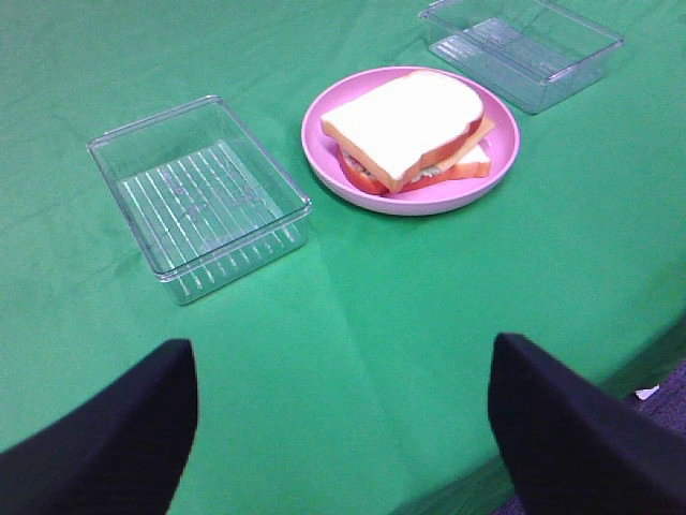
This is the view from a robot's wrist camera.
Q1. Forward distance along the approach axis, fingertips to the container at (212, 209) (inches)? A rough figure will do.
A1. 15 inches

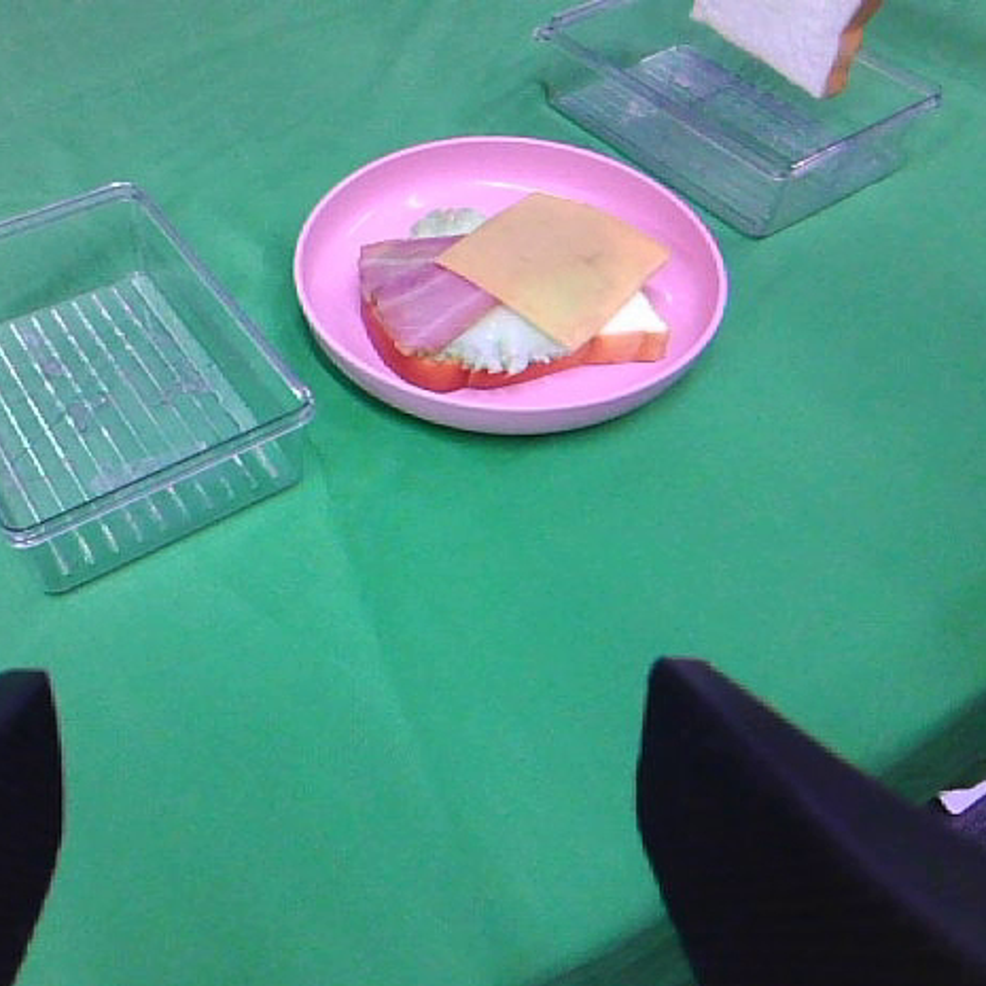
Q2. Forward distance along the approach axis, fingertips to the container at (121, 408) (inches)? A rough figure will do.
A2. 15 inches

